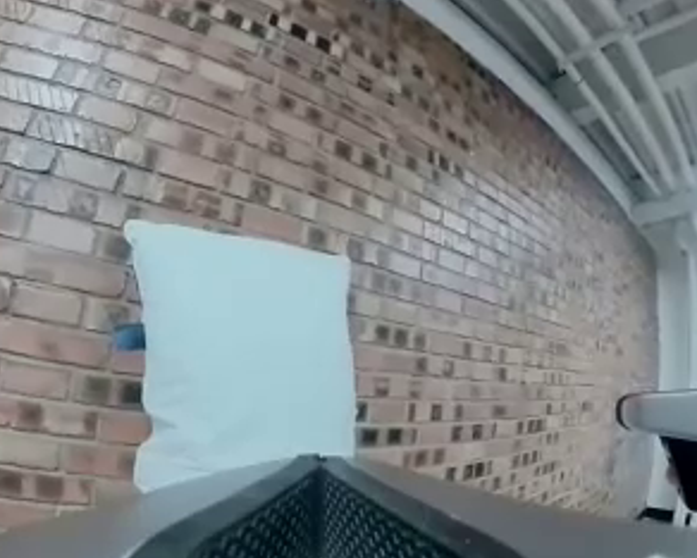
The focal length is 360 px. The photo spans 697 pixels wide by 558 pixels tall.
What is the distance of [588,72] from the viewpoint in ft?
4.696

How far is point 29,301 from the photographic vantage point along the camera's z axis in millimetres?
444

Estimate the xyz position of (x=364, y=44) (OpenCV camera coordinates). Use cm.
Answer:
(5.6, -68.2, 95.0)

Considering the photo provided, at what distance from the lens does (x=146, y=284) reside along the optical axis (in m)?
0.455

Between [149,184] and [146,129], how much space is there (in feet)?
0.368

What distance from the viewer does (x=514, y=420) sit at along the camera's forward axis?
1128mm

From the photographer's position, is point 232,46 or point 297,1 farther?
point 297,1

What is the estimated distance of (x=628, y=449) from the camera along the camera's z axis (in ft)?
6.421

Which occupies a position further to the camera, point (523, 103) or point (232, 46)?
point (523, 103)

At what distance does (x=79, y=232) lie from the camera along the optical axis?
502mm

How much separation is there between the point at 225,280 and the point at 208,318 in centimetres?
6.0

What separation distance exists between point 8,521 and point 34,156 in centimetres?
61.7

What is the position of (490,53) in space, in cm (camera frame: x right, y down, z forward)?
(62.6, -97.0, 138.7)

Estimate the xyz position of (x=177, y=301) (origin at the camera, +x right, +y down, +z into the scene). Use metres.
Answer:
(-0.229, 0.030, 0.451)

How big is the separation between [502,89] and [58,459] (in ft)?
6.046

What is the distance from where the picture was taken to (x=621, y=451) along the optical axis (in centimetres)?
185.3

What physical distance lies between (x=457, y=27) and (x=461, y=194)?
767 millimetres

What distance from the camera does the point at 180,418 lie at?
1.367 ft

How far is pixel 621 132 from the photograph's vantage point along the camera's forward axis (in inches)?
68.93

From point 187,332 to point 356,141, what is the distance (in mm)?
641

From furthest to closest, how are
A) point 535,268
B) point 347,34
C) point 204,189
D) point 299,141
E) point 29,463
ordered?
point 535,268 > point 347,34 > point 299,141 > point 204,189 > point 29,463

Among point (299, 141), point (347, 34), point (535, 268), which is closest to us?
point (299, 141)

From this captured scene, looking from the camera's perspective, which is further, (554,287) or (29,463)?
(554,287)
